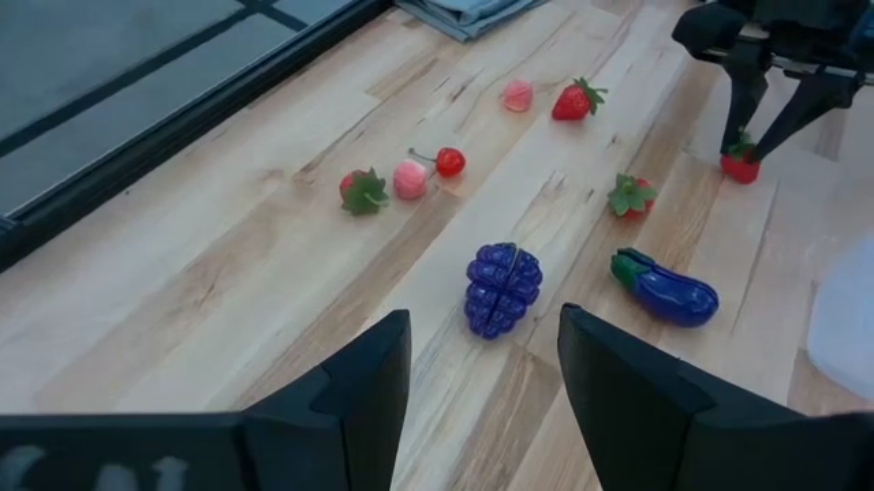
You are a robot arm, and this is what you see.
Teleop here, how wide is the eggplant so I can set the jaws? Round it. 3 centimetres
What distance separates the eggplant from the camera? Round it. 30 centimetres
